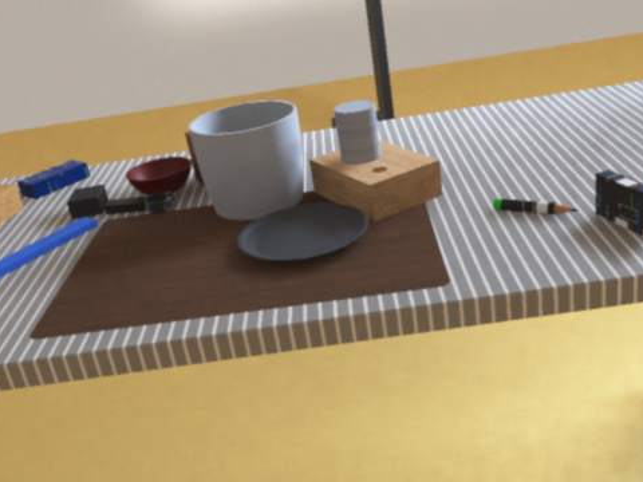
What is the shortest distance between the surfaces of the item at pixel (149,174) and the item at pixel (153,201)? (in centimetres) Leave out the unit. 0.9
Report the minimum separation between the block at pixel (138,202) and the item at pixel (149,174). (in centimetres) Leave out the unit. 1.0
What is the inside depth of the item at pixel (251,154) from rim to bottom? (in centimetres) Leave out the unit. 10.9
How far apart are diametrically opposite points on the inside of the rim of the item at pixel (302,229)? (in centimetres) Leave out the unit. 14.3
